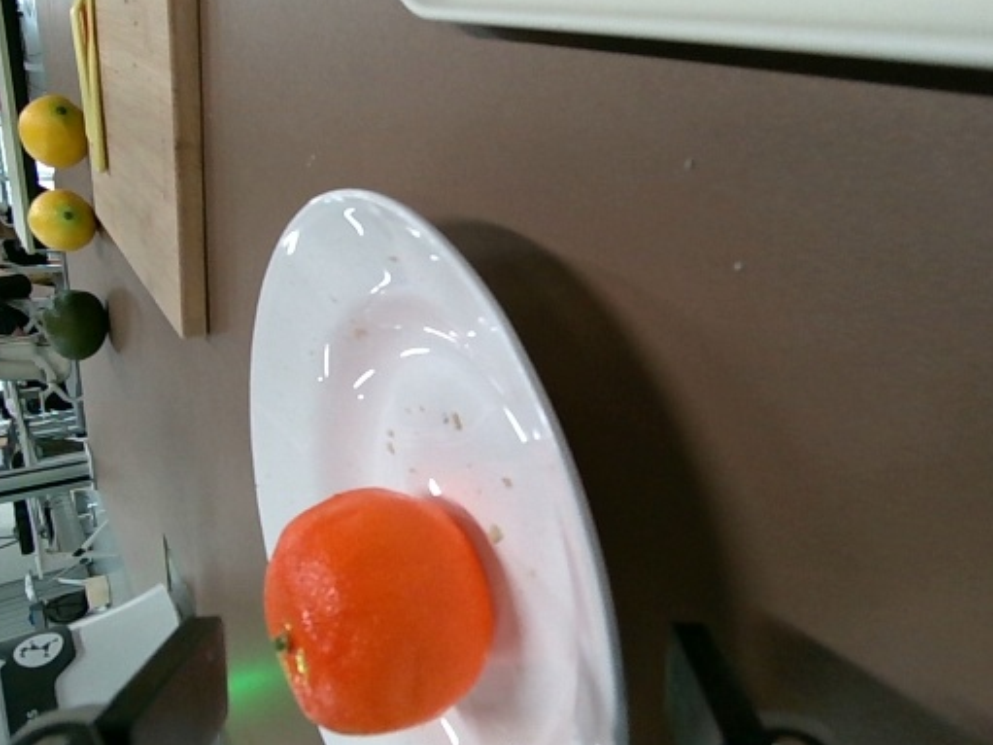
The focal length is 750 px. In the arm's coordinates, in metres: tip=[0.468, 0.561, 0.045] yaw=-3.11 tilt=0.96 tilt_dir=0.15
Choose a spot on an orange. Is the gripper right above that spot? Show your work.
Orange: pixel (377, 603)
Going straight down, the gripper lands at: (615, 574)
Offset right in the picture ≈ -0.042 m
Offset up in the picture ≈ -0.012 m
Picture right, in the arm's axes = (cos(yaw), sin(yaw)) = (cos(-3.11), sin(-3.11)) = (-1.000, -0.032)
Picture up, in the arm's axes = (-sin(yaw), cos(yaw)) = (0.032, -1.000)
Move = offset right · picture right + offset up · picture up = -0.042 · (-1.000, -0.032) + (-0.012) · (0.032, -1.000) = (0.042, 0.013) m
Goal = tip + move = (0.468, 0.561) + (0.042, 0.013) = (0.510, 0.574) m
Distance to move = √(0.042² + 0.013²) = 0.044 m
Lined up (within 0.02 m)? 0.044 ≥ 0.02, so no
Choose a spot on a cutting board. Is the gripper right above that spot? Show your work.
Cutting board: pixel (150, 191)
Going straight down, the gripper lands at: (615, 574)
Offset right in the picture ≈ -0.434 m
Offset up in the picture ≈ 0.102 m
Picture right, in the arm's axes = (cos(yaw), sin(yaw)) = (cos(-3.11), sin(-3.11)) = (-1.000, -0.032)
Picture up, in the arm's axes = (-sin(yaw), cos(yaw)) = (0.032, -1.000)
Move = offset right · picture right + offset up · picture up = -0.434 · (-1.000, -0.032) + 0.102 · (0.032, -1.000) = (0.437, -0.088) m
Goal = tip + move = (0.468, 0.561) + (0.437, -0.088) = (0.905, 0.473) m
Distance to move = √(0.437² + (-0.088)²) = 0.446 m
Lined up (within 0.02 m)? 0.446 ≥ 0.02, so no
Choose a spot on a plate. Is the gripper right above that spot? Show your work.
Plate: pixel (395, 382)
Going straight down, the gripper lands at: (615, 574)
Offset right in the picture ≈ -0.096 m
Offset up in the picture ≈ 0.034 m
Picture right, in the arm's axes = (cos(yaw), sin(yaw)) = (cos(-3.11), sin(-3.11)) = (-1.000, -0.032)
Picture up, in the arm's axes = (-sin(yaw), cos(yaw)) = (0.032, -1.000)
Move = offset right · picture right + offset up · picture up = -0.096 · (-1.000, -0.032) + 0.034 · (0.032, -1.000) = (0.097, -0.031) m
Goal = tip + move = (0.468, 0.561) + (0.097, -0.031) = (0.565, 0.530) m
Distance to move = √(0.097² + (-0.031)²) = 0.102 m
Lined up (within 0.02 m)? 0.102 ≥ 0.02, so no
